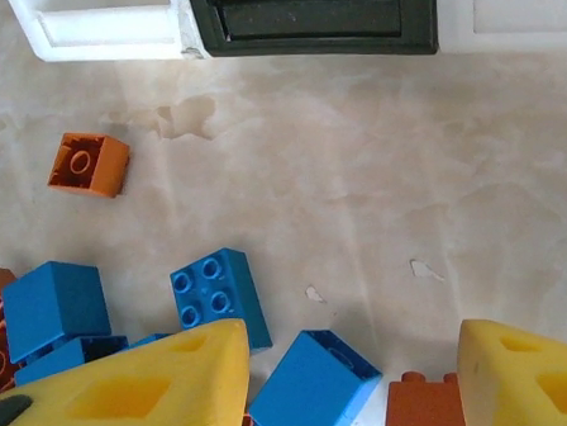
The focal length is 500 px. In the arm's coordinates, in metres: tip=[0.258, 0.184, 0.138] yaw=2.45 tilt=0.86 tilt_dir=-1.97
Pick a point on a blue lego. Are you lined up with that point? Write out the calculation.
Blue lego: pixel (314, 392)
Spot straight below the gripper: (450, 342)
Error right in the image ≈ -0.048 m
Error up in the image ≈ -0.018 m
Image right, in the arm's axes = (cos(yaw), sin(yaw)) = (cos(2.45), sin(2.45)) = (-0.770, 0.638)
Image up, in the arm's axes = (-sin(yaw), cos(yaw)) = (-0.638, -0.770)
Move = error right × image right + error up × image up = -0.048 × (-0.770, 0.638) + (-0.018) × (-0.638, -0.770) = (0.048, -0.017) m
Goal = tip + move = (0.258, 0.184) + (0.048, -0.017) = (0.306, 0.167) m
Length of the move = √(0.048² + (-0.017)²) = 0.051 m
Lined up (within 0.02 m)? 0.051 ≥ 0.02, so no
